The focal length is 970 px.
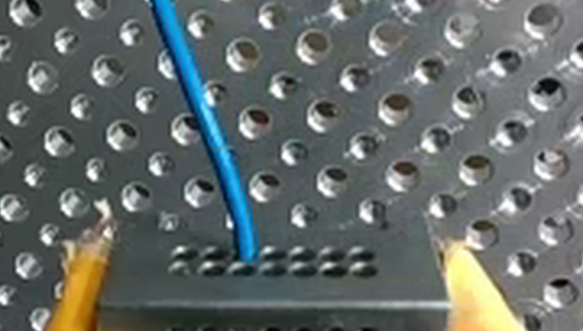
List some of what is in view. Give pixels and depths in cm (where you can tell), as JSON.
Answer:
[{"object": "connector", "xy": [273, 300], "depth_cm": 11.3}, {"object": "cable", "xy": [166, 8]}]

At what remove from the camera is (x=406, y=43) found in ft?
0.86

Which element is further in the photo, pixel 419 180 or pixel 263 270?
pixel 419 180

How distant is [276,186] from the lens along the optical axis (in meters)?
0.29

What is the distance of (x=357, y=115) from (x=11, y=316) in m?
0.13

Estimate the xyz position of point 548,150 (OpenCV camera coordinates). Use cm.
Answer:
(7.1, -0.4, 27.1)

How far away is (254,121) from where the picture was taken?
0.28 meters

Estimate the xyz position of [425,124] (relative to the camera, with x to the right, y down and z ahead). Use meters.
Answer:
(0.037, -0.011, 0.270)

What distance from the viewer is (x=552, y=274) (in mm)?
283

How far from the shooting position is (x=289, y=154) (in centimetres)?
28.1

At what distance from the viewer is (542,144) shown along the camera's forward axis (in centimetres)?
26.8

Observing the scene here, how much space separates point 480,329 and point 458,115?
156mm

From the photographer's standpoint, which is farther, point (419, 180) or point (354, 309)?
point (419, 180)

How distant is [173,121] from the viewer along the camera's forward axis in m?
0.28

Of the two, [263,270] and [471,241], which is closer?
[263,270]

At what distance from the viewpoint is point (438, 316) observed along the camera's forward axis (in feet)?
0.37

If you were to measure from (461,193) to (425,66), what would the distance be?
0.04 metres

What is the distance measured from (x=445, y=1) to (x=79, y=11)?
10.1cm
